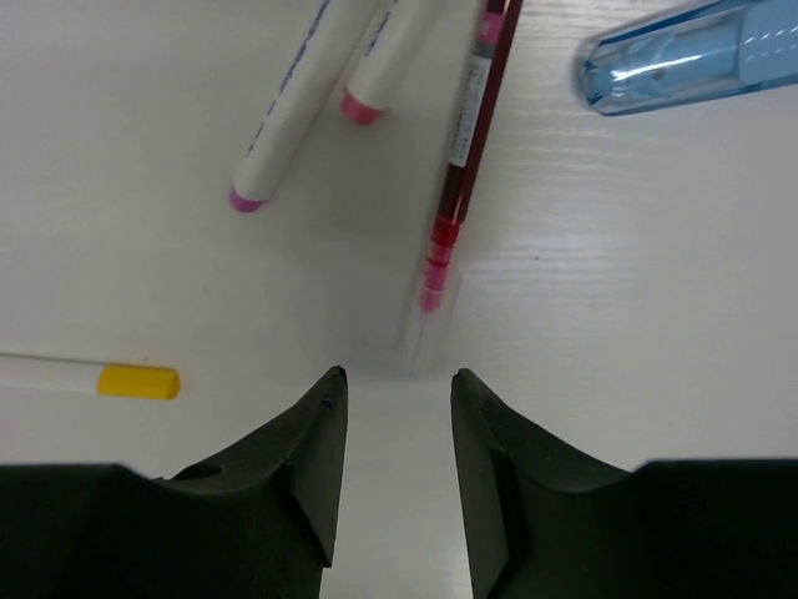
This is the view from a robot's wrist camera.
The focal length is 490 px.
Measure how far the red pen at (500,24) is from the gripper's fingertips. Use centimeters.
Answer: ~10.0 cm.
I need the approach-axis distance from the fingertips to the blue pen at (725,49). Use centimeters.
Answer: ~4.5 cm.
The blue pen at (725,49) is on the left or the right of the end effector?
Answer: Right.
